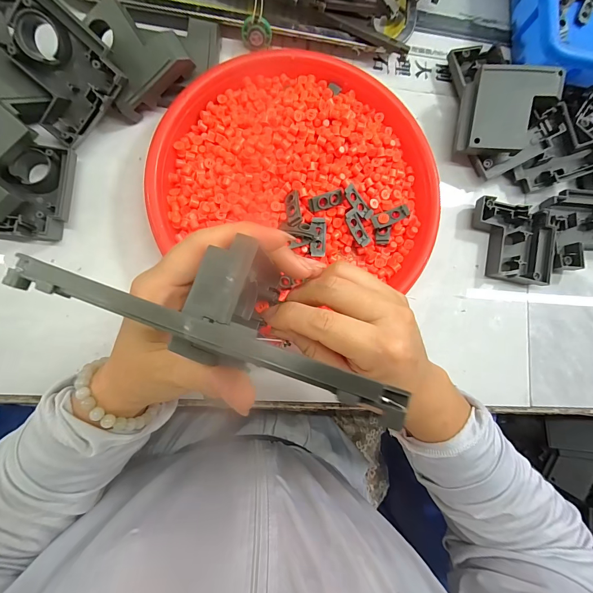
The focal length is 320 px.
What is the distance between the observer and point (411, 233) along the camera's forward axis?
0.304 meters

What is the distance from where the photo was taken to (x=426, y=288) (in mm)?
325

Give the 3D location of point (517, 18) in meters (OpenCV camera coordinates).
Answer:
(0.241, -0.303, 0.351)

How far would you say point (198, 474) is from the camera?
0.256 metres

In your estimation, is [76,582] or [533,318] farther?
[533,318]

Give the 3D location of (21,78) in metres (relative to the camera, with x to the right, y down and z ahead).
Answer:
(-0.225, -0.178, 0.263)

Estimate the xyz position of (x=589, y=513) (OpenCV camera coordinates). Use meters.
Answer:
(0.460, 0.340, 0.506)

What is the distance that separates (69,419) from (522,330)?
1.302ft

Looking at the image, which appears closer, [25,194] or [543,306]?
[25,194]

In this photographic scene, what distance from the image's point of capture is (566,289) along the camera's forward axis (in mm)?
342

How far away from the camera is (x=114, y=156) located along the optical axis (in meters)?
0.292

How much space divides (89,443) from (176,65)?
11.32 inches

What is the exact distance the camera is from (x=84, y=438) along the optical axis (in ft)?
0.612

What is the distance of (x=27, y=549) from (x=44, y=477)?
0.197 feet

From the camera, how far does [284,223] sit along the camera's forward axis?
280mm

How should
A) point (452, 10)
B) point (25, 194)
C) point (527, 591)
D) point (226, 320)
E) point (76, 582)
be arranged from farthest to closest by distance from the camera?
1. point (452, 10)
2. point (25, 194)
3. point (527, 591)
4. point (76, 582)
5. point (226, 320)

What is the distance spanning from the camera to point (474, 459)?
0.227 meters

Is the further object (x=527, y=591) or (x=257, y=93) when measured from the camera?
(x=257, y=93)

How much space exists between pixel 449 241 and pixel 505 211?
6.8cm

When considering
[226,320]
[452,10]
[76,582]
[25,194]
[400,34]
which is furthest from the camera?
[452,10]

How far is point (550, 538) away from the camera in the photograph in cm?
23.8

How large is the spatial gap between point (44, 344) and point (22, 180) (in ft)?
0.453

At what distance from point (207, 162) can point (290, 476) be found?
271 millimetres
